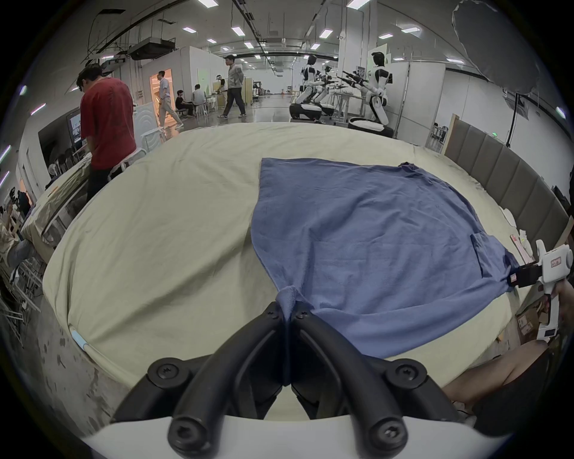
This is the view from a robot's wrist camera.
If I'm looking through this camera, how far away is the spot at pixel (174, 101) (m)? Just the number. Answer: 4.420
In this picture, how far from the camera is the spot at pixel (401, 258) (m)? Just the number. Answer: 0.211
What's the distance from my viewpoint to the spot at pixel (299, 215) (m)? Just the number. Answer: 0.267
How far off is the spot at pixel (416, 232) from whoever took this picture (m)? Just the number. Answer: 0.254
